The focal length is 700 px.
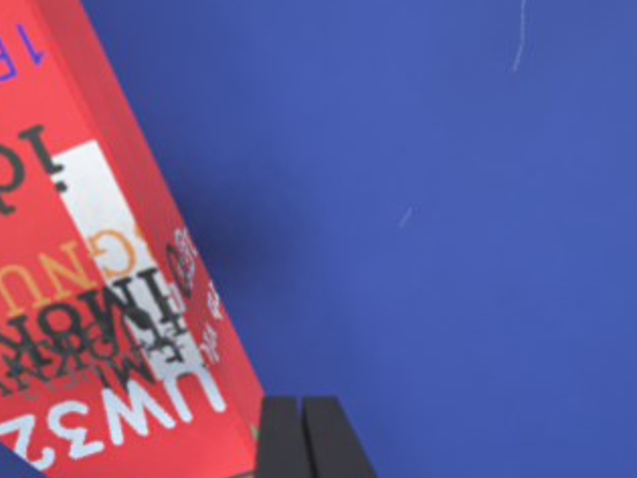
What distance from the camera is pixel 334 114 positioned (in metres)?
0.135

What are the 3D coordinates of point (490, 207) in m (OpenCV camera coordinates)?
(0.034, -0.007, 0.146)

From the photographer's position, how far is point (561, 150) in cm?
14.3

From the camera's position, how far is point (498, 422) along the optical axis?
0.555ft

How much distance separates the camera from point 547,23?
0.432ft

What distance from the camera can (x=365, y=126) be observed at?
0.137 meters

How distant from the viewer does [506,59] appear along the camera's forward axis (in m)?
0.134

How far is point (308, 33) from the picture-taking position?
12.8cm

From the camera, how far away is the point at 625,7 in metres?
0.132

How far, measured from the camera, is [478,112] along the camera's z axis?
0.138 m

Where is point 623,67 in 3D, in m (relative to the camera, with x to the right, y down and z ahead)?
(0.057, -0.032, 0.137)
